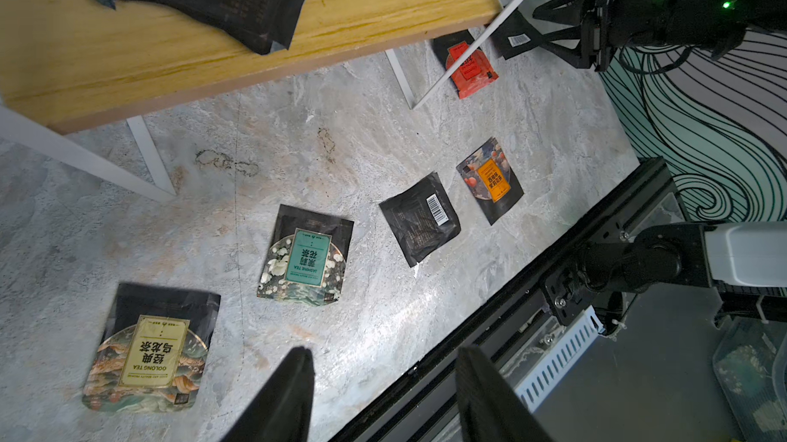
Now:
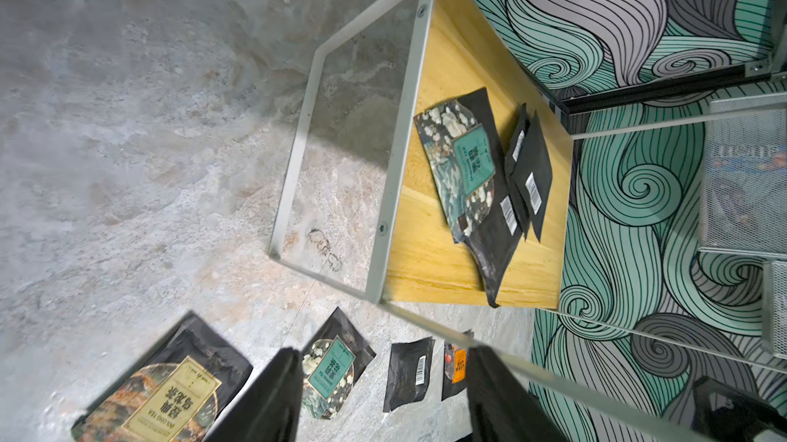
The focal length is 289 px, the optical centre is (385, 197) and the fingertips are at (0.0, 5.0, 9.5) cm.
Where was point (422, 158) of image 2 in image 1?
out of view
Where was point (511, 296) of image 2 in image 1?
[357, 35]
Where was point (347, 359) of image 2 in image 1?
[322, 242]
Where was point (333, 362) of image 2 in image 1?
[306, 252]
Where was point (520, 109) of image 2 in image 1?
out of view
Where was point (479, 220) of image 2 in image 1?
out of view
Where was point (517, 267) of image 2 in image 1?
out of view
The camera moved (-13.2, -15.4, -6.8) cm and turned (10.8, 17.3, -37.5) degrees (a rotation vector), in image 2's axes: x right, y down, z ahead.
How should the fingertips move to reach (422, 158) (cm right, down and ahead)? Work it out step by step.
Same point in image 1: out of view, so can't triangulate
Estimated depth ≈ 17.1 cm
Right of the camera = (x - centre x) * depth / focal length = (422 - 385) * 17.1 / 289 = 2.2 cm
Down from the camera = (y - centre y) * depth / focal length = (158 - 197) * 17.1 / 289 = -2.3 cm
Offset = (right, down, depth) - fingertips = (2.2, -2.3, 17.1) - (0.0, 5.0, 9.5) = (2.2, -7.3, 7.6) cm
Would the fingertips close on that exact spot? no
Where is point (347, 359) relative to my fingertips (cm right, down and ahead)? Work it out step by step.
Same point in image 1: (322, 242)
Lens distortion: small
Without the rotation = (322, 242) rotated by (-10.8, -17.3, 37.5) degrees = (186, 218)
Disparity in x = 186 - 347 = -161 px
Pixels from centre = 186 - 385 = -199 px
Depth = (focal length * move right - pixels from centre * move ahead) / disparity = (289 * (-13.2) - (-199) * (-6.8)) / (-161) = (-3814.8 - 1353.2) / (-161) = -5168 / (-161) = 32.1 cm
Right of the camera ≈ -4.1 cm
Down from the camera ≈ 16.9 cm
Offset = (right, down, depth) - fingertips = (-4.1, 16.9, 32.1) - (0.0, 5.0, 9.5) = (-4.1, 11.9, 22.6) cm
Would the fingertips close on that exact spot? no
